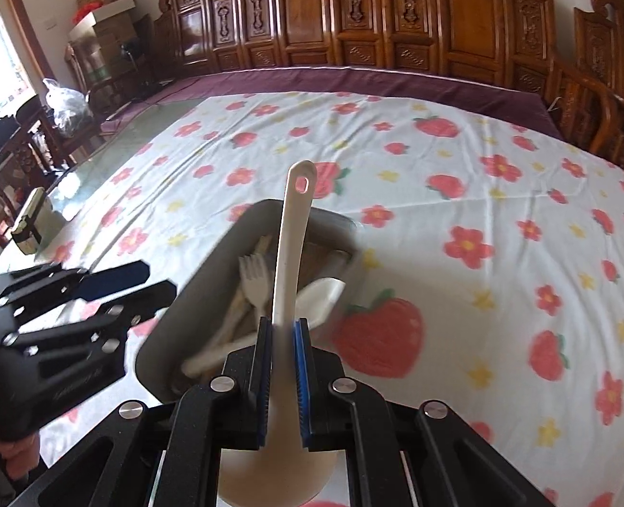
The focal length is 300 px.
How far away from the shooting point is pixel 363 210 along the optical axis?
1.106ft

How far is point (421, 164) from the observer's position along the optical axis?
1.242 feet

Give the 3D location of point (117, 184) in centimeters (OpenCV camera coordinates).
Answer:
(-38.4, -14.0, 48.4)

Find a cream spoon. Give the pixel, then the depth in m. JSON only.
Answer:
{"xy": [290, 244], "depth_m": 0.136}

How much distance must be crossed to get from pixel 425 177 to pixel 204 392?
1.206 feet

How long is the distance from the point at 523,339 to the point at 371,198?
0.764 feet

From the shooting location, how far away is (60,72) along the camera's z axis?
1134 mm

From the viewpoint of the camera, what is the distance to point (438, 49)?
85.0cm

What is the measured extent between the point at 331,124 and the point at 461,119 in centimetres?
24.6

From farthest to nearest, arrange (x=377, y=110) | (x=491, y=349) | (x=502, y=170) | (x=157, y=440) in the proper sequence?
(x=377, y=110), (x=502, y=170), (x=491, y=349), (x=157, y=440)

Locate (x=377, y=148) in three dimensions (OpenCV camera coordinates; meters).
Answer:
(0.099, -0.154, 0.413)

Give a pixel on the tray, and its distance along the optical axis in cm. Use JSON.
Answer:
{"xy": [208, 296], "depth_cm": 26.3}

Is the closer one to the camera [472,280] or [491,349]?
[491,349]

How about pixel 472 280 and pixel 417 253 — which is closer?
pixel 472 280

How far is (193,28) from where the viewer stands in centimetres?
120.2

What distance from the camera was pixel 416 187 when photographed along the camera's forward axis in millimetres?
349

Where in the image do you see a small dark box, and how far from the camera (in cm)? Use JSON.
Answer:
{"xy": [31, 220], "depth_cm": 39.7}

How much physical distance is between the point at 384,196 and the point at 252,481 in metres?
0.323

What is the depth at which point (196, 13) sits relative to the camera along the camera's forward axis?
3.687 ft

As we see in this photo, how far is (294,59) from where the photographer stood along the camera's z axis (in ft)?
3.714
